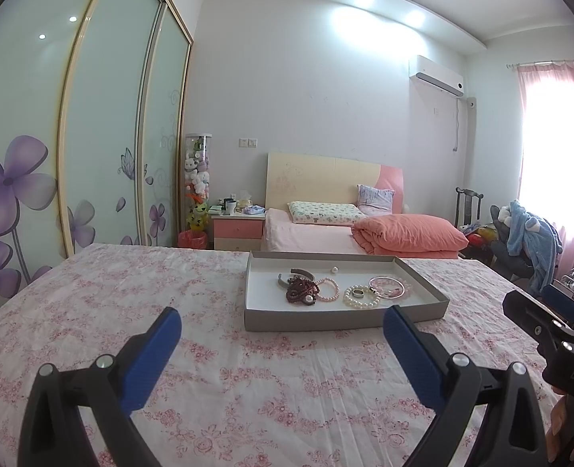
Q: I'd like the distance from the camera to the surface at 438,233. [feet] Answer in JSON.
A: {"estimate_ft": 4.3}
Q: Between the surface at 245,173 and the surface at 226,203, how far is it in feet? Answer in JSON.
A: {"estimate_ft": 1.3}
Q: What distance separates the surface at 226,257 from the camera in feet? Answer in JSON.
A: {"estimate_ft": 1.7}
